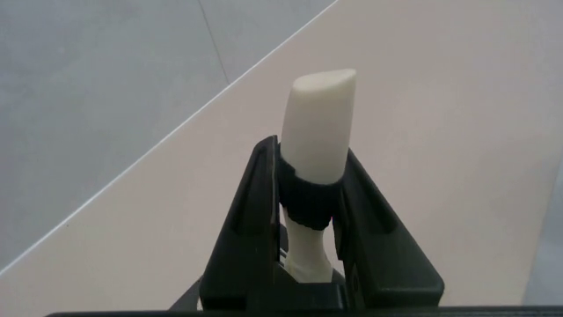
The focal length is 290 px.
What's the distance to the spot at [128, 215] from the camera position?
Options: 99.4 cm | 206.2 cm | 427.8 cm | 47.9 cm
47.9 cm

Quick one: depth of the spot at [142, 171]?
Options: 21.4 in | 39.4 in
21.4 in

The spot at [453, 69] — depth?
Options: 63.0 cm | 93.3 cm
63.0 cm

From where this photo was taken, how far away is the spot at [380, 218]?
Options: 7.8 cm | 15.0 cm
7.8 cm

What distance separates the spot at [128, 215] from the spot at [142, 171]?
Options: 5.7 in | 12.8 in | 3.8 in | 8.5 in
3.8 in

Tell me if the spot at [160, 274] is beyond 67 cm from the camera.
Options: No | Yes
No

